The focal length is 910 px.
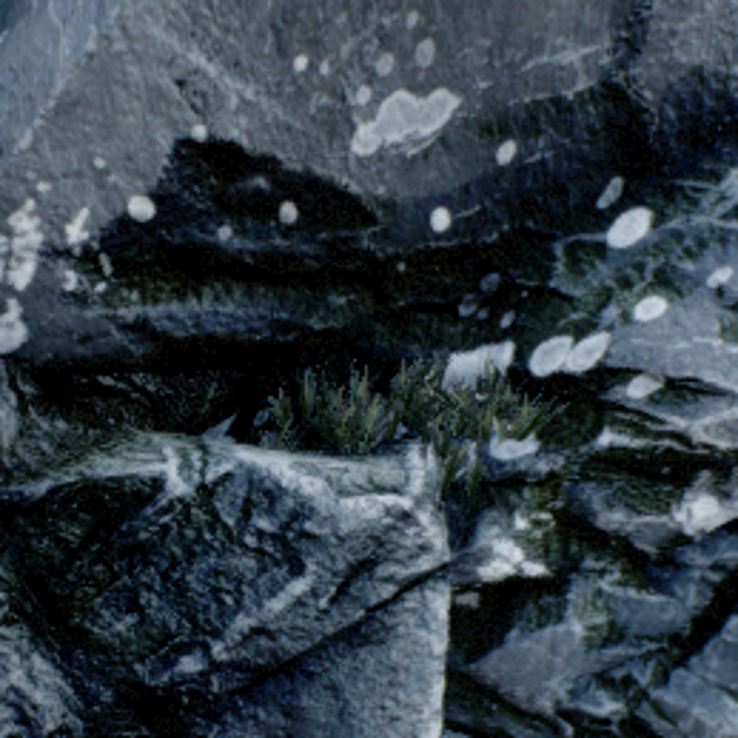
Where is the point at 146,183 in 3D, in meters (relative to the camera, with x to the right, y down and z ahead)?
(-0.80, -0.65, 3.20)

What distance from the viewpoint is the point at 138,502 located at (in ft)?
10.8

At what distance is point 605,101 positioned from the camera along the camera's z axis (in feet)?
12.2

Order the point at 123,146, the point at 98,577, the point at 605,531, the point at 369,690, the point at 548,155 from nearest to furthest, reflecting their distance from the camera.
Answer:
the point at 123,146 → the point at 98,577 → the point at 369,690 → the point at 548,155 → the point at 605,531

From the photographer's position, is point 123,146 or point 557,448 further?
point 557,448

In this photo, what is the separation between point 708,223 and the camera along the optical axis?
3.92 meters

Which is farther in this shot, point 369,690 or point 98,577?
point 369,690

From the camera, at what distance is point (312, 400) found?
13.0 feet

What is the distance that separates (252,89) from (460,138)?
0.83 metres

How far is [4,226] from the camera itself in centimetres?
308

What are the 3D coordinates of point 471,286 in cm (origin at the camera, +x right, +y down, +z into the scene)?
(39, -33, 407)

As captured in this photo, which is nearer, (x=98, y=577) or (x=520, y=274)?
(x=98, y=577)

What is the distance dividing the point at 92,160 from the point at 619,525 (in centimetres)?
261

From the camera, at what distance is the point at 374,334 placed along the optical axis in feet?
13.3

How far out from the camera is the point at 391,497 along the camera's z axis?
11.2 feet

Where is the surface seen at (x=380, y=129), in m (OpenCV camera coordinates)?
(0.01, -0.84, 3.44)

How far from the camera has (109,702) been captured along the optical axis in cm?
336

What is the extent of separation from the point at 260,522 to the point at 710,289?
75.4 inches

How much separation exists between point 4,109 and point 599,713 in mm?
3645

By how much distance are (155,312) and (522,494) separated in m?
1.67

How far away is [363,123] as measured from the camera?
340cm

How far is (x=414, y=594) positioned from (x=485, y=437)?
2.46ft

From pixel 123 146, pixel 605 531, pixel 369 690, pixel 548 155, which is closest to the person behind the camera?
pixel 123 146
